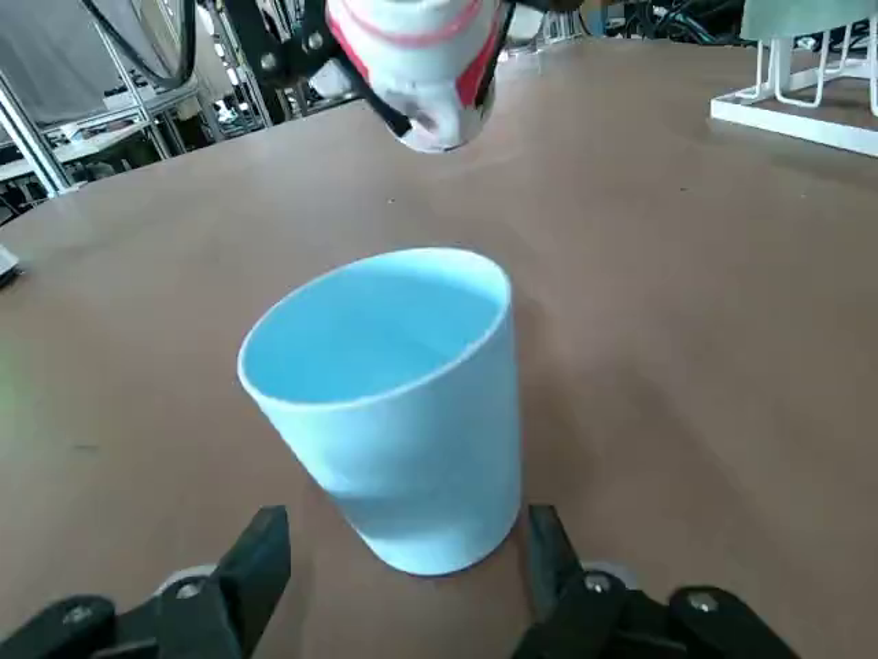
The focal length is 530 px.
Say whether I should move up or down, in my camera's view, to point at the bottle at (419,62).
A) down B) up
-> B
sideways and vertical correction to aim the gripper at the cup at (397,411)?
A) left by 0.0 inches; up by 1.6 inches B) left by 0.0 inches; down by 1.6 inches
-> A
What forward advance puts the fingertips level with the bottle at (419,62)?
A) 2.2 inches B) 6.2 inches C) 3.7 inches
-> A
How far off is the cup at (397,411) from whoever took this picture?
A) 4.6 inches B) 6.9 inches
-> A
